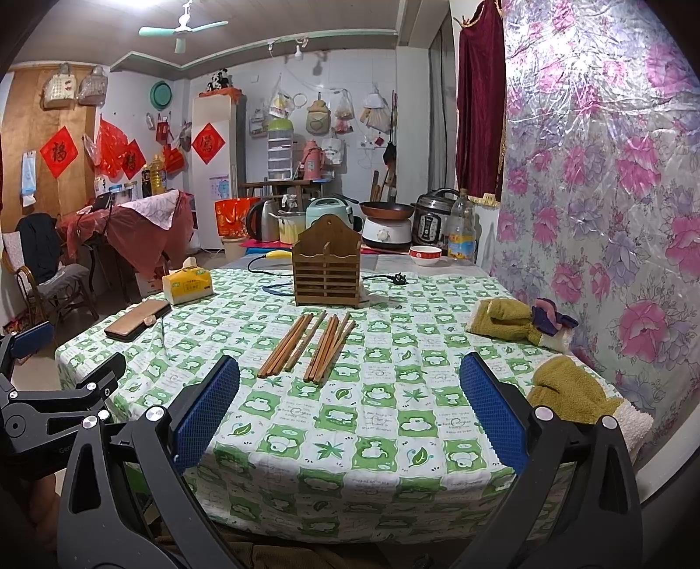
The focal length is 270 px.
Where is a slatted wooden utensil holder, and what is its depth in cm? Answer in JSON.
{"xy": [327, 251], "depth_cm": 56.8}
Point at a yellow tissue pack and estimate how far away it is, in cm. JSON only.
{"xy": [190, 283], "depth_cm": 57.9}
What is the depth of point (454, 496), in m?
0.190
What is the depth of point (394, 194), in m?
2.498
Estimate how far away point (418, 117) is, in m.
2.136
